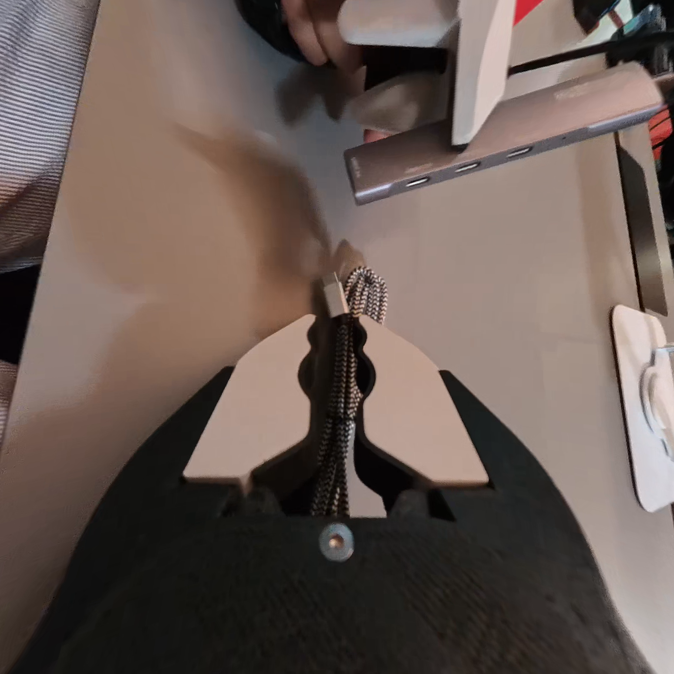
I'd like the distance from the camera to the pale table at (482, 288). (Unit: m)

Roughly 0.234 metres

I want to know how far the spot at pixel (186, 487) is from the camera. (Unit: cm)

Roughly 6.2 centimetres

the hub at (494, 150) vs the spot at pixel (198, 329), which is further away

The spot at pixel (198, 329)

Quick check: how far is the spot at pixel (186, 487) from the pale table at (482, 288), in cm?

Roughly 23.6 centimetres

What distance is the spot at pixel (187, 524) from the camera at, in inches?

Roughly 2.2 inches

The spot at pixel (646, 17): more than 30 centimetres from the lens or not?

Yes

